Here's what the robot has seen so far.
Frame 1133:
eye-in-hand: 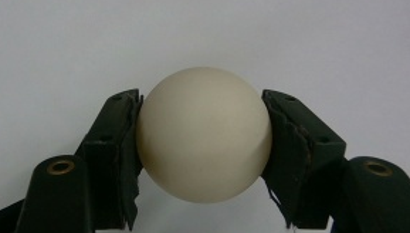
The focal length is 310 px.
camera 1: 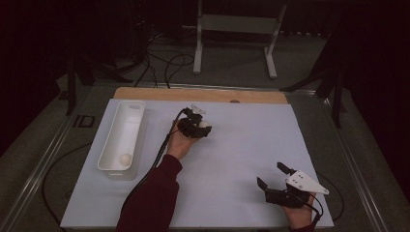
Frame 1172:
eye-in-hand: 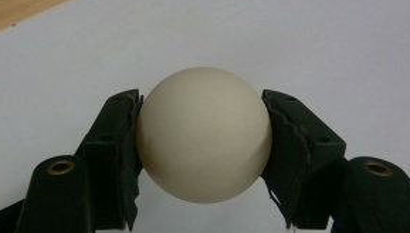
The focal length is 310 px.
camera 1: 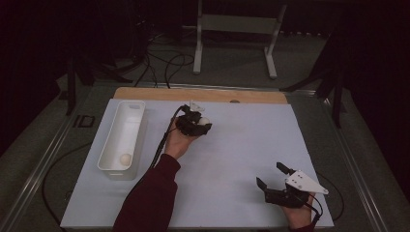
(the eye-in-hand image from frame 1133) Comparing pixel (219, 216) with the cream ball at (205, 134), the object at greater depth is pixel (219, 216).
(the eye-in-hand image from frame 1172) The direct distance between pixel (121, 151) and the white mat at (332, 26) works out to 259 mm.
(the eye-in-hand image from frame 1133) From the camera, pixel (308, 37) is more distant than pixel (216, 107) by 148 mm.
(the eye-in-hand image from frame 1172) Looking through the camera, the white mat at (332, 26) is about 279 mm away.
